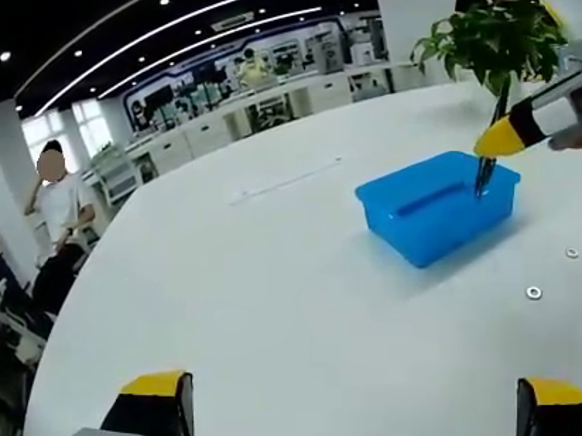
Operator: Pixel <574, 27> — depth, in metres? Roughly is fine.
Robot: 0.09 metres
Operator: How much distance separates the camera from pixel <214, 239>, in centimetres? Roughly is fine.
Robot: 48 centimetres
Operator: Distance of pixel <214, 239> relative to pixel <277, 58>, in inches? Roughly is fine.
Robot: 202 inches
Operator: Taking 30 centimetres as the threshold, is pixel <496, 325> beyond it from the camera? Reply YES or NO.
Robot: NO
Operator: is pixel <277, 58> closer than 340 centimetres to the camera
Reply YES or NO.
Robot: NO
